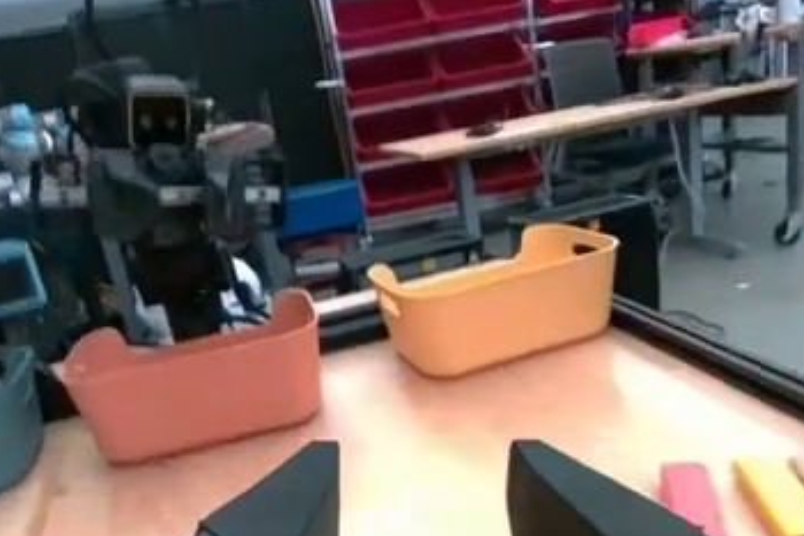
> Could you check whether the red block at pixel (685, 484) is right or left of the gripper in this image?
right
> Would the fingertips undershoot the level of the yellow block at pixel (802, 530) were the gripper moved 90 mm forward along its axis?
yes
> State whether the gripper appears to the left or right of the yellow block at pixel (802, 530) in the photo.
left
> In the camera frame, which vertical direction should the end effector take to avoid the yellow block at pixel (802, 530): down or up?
up
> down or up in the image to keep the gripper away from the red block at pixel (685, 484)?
up
